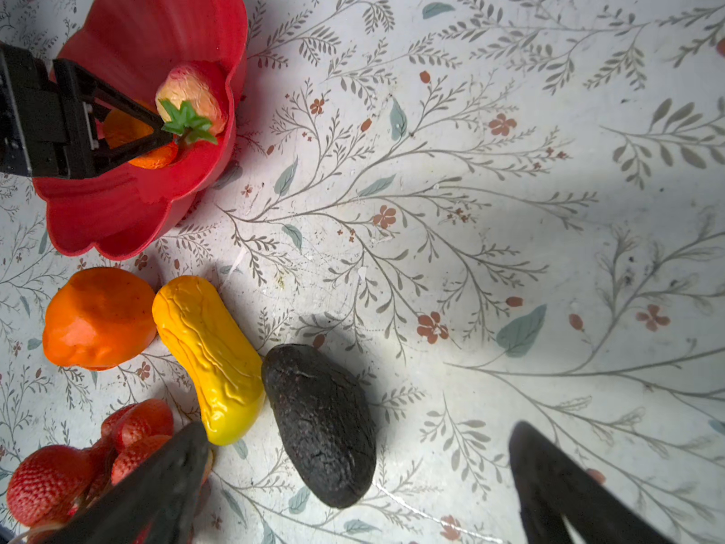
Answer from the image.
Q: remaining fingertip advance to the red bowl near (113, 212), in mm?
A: Still 223 mm.
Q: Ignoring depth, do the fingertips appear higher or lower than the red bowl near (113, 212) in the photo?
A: The fingertips are lower in the photo.
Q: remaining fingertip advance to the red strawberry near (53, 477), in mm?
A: Still 43 mm.
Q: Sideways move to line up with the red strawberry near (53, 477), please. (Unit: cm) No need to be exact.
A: Roughly 17 cm to the left.
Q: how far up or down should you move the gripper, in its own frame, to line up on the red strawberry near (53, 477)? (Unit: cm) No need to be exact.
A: The gripper should go 9 cm down.
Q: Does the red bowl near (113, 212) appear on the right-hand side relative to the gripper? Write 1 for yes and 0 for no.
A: 0
